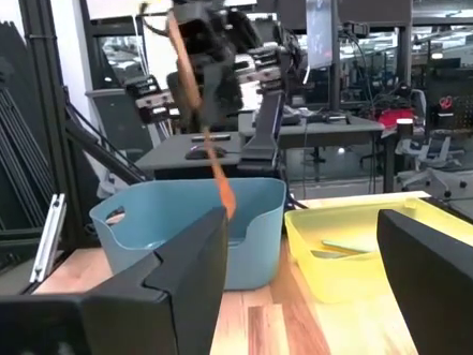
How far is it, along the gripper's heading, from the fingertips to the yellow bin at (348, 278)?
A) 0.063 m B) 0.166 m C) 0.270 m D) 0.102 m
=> C) 0.270 m
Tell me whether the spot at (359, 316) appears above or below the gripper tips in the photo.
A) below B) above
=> A) below
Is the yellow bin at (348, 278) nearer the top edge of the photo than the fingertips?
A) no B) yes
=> A) no
